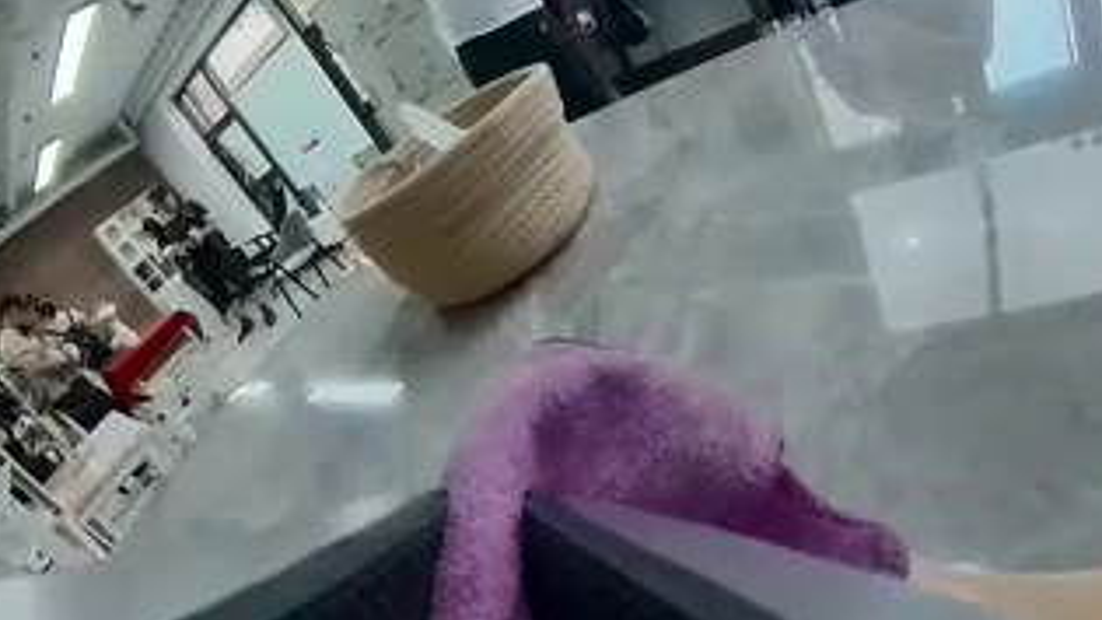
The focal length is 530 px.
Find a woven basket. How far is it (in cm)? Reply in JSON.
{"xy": [463, 222], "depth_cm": 30.7}
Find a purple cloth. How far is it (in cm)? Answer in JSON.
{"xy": [589, 422], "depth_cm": 11.3}
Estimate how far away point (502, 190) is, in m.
0.311
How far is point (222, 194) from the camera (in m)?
5.009
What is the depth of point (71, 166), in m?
4.599
